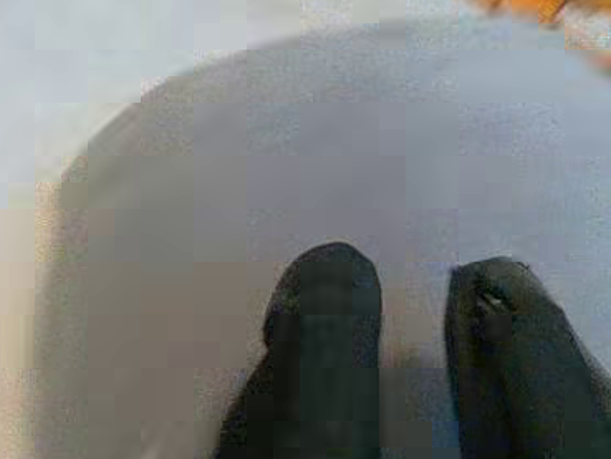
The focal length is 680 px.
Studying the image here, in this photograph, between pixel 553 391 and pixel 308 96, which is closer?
pixel 553 391

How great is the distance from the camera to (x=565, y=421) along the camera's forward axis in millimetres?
64

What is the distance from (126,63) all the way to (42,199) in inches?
5.84

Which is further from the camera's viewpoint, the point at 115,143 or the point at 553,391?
the point at 115,143

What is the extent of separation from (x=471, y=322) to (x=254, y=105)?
153 mm

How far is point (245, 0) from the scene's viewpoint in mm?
558

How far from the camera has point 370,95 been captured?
0.703 feet

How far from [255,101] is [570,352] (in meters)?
0.166

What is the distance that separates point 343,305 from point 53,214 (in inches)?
9.93

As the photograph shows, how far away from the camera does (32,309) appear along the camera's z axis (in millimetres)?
261

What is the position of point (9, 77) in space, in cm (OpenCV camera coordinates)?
(-16.2, -8.3, 38.4)

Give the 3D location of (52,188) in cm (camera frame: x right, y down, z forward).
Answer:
(-11.5, -1.8, 31.8)

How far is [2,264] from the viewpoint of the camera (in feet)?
0.905

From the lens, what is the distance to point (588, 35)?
734mm

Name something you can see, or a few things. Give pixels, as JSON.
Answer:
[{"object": "grey fabric", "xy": [370, 120]}]

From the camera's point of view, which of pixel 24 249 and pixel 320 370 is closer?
pixel 320 370

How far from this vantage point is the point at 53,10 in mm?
459

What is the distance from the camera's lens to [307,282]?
0.085 metres
